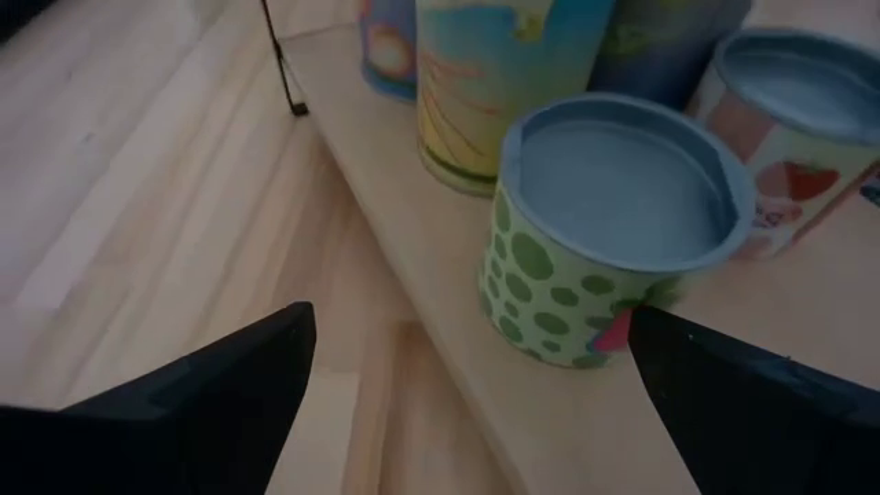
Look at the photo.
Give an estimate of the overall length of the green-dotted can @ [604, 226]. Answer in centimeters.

8.1

